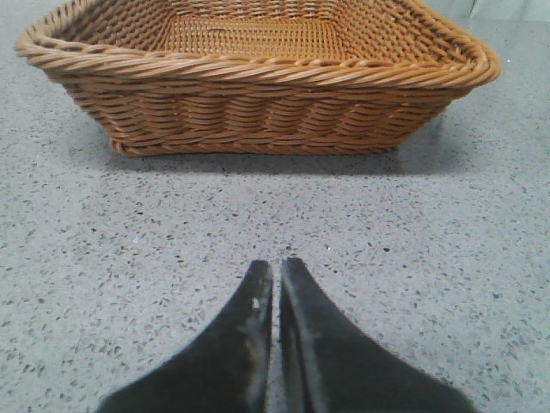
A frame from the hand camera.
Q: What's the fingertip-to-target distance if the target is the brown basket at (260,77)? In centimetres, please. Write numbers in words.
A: eleven centimetres
